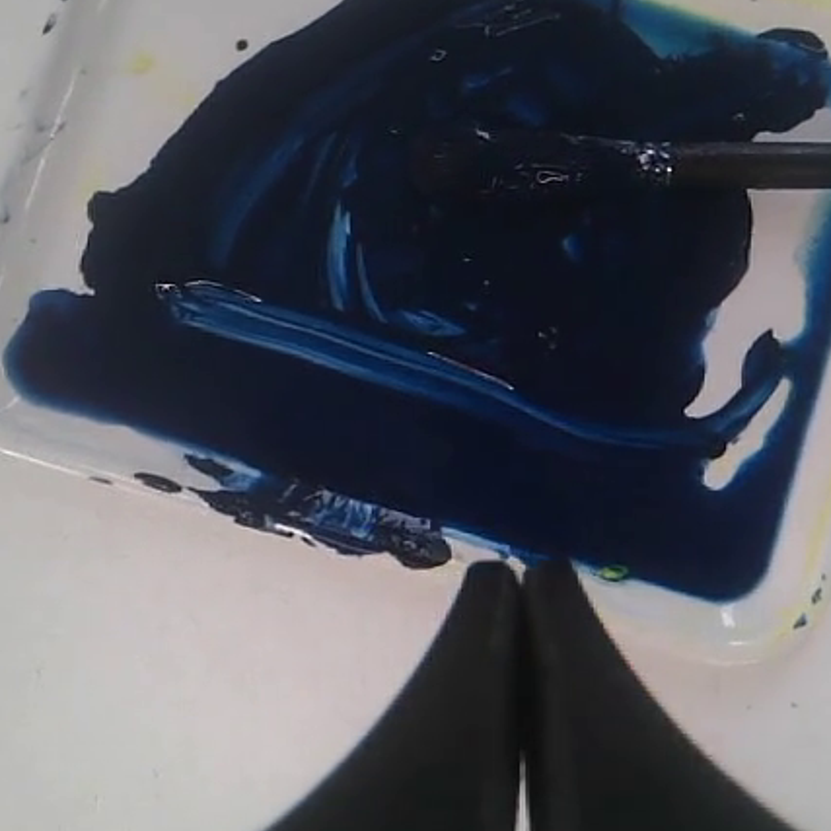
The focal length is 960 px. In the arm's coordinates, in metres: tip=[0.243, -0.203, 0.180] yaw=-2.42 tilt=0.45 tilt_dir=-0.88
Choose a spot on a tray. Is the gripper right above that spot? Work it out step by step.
Tray: at (222, 312)
Going straight down, the gripper lands at: (504, 534)
Offset right in the image: about -0.083 m
Offset up in the image: about 0.065 m
Image right, in the arm's axes = (cos(yaw), sin(yaw)) = (cos(-2.42), sin(-2.42)) = (-0.751, -0.661)
Image up, in the arm's axes = (-sin(yaw), cos(yaw)) = (0.661, -0.751)
Move = offset right * image right + offset up * image up = -0.083 * (-0.751, -0.661) + 0.065 * (0.661, -0.751) = (0.105, 0.006) m
New position = tip + move = (0.243, -0.203) + (0.105, 0.006) = (0.348, -0.197) m
Distance to move = sqrt(0.105^2 + 0.006^2) = 0.105 m
Lined up (within 0.02 m)? 0.105 >= 0.02, so no
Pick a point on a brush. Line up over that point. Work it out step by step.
Brush: at (460, 162)
Going straight down, the gripper lands at: (504, 534)
Offset right in the image: about -0.013 m
Offset up in the image: about 0.110 m
Image right, in the arm's axes = (cos(yaw), sin(yaw)) = (cos(-2.42), sin(-2.42)) = (-0.751, -0.661)
Image up, in the arm's axes = (-sin(yaw), cos(yaw)) = (0.661, -0.751)
Move = offset right * image right + offset up * image up = -0.013 * (-0.751, -0.661) + 0.110 * (0.661, -0.751) = (0.082, -0.074) m
New position = tip + move = (0.243, -0.203) + (0.082, -0.074) = (0.325, -0.277) m
Distance to move = sqrt(0.082^2 + (-0.074)^2) = 0.110 m
Lined up before moving (within 0.02 m)? 0.110 >= 0.02, so no
